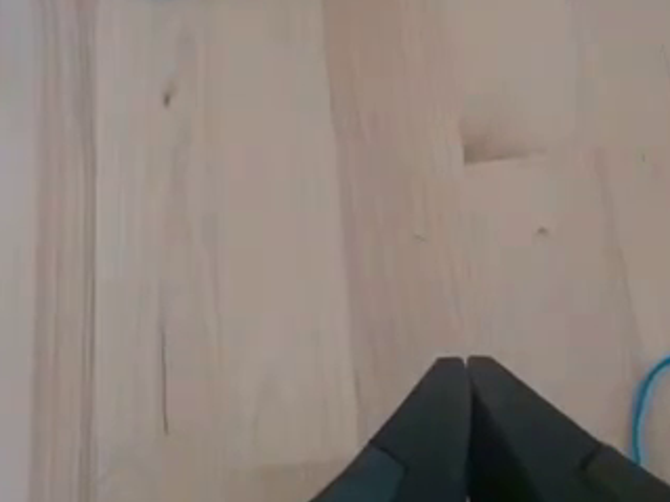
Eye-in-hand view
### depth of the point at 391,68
259 mm

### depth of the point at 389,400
222 mm

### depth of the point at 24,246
267 mm

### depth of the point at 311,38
269 mm

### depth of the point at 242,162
259 mm

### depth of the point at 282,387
231 mm

